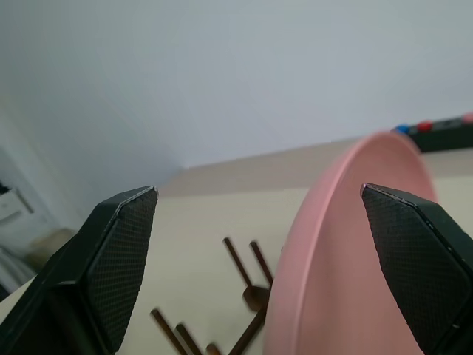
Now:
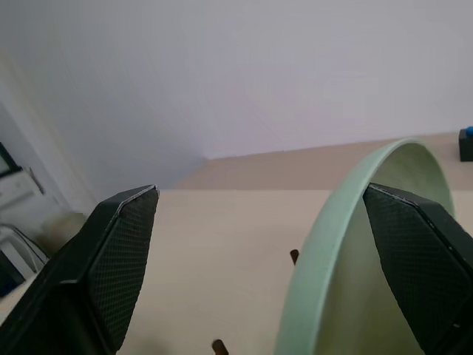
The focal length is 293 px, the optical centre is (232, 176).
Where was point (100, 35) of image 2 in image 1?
[75, 58]
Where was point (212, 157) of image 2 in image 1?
[188, 167]
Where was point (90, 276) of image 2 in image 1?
on the gripper
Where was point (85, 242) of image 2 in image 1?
on the gripper
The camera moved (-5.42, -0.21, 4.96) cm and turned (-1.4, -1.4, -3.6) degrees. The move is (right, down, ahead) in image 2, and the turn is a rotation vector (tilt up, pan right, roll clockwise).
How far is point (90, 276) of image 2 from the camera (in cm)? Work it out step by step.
In image 1: it moves with the camera, so can't triangulate
Depth ≈ 5.7 cm
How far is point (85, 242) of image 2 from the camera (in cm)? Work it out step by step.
In image 1: it moves with the camera, so can't triangulate
Depth ≈ 6.2 cm
